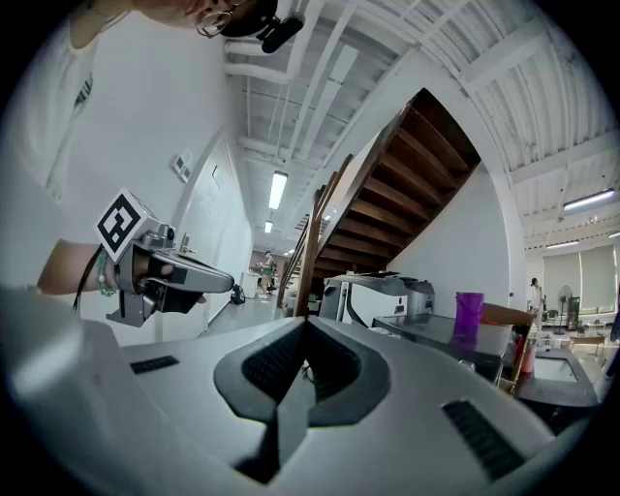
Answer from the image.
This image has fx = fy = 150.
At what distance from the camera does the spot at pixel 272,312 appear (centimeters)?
I'd estimate 293.7 centimeters.
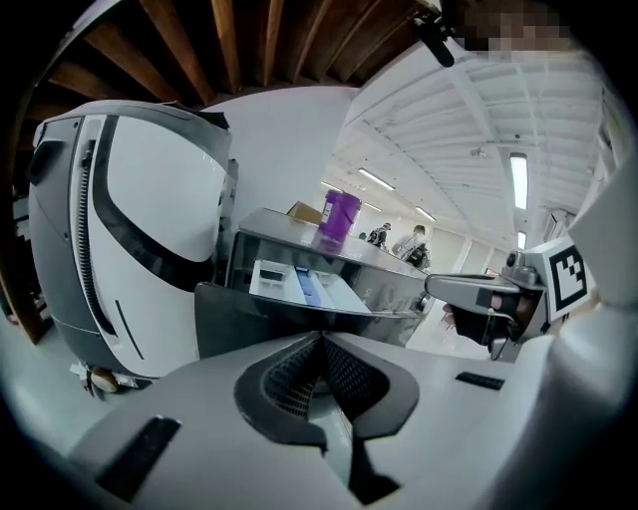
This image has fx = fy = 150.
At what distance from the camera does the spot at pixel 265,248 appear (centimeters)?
I'd estimate 20.6 centimeters.
